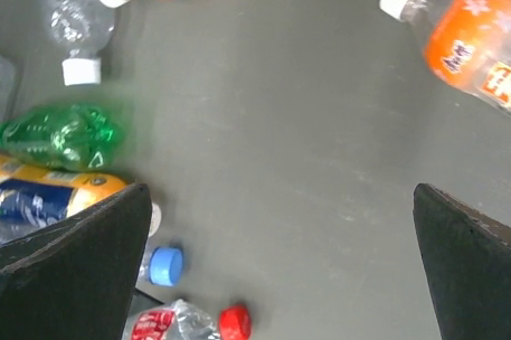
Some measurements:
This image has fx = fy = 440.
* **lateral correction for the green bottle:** 18.1 cm left.
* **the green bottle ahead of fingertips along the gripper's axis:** 15.7 cm.
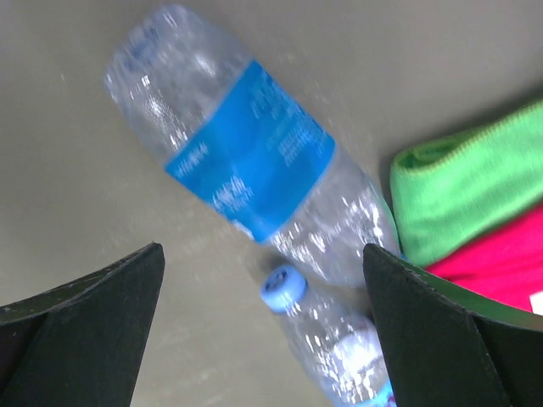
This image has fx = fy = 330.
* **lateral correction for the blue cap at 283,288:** 1.2 cm right.
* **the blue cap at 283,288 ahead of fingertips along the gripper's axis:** 1.9 cm.
